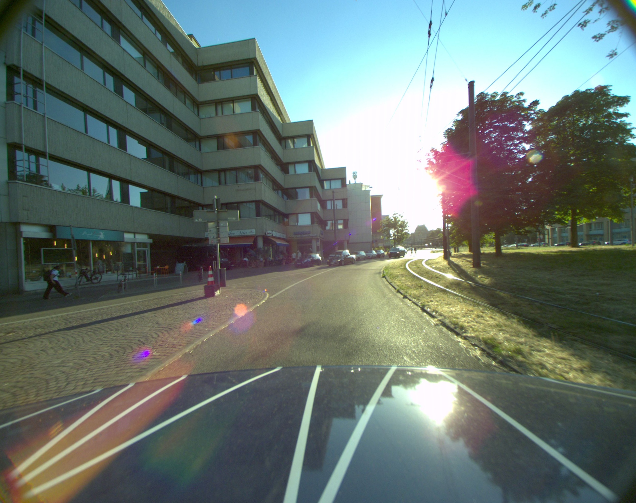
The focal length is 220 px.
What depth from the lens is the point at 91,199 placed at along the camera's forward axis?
1411 cm

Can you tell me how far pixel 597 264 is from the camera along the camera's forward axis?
34.6ft

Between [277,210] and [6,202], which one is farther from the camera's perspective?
[277,210]

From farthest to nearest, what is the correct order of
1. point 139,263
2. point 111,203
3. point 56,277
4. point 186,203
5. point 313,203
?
1. point 313,203
2. point 186,203
3. point 139,263
4. point 111,203
5. point 56,277

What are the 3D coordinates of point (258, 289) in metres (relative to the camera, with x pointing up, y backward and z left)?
(-1.69, -10.54, 2.88)

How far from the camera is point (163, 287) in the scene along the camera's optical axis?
1385 cm

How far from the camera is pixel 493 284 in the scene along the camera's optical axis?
9.29 metres

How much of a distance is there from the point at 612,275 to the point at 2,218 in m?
26.1

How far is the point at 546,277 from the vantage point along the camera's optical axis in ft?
28.9

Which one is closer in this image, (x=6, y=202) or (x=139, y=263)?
(x=6, y=202)

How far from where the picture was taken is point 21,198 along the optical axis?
11.1m

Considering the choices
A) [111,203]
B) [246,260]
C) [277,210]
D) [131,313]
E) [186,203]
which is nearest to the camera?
[131,313]

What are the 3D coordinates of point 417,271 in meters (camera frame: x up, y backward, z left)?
(-1.20, -15.70, -6.91)

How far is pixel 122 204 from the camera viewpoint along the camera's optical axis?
16.6 m

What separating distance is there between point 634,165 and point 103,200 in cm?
4211

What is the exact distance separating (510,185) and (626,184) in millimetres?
13950

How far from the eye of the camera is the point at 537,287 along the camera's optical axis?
770cm

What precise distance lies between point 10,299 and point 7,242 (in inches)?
109

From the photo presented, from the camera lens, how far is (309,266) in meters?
24.5

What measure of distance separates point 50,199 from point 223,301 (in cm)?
1285

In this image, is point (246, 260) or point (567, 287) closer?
point (567, 287)

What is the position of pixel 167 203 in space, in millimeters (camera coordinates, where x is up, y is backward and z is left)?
(5729, -25523, 17292)

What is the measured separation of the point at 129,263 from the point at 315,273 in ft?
46.0
